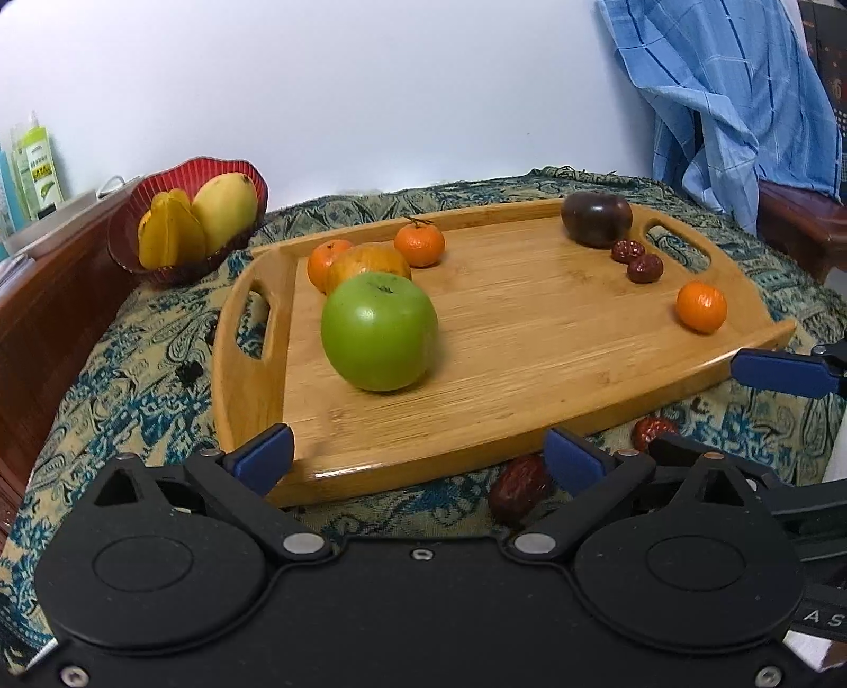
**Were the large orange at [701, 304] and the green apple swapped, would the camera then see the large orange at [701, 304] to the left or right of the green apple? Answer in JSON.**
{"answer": "left"}

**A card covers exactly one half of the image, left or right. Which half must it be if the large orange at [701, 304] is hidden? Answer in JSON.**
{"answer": "right"}

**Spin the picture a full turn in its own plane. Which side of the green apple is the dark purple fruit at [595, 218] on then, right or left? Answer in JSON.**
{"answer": "right"}

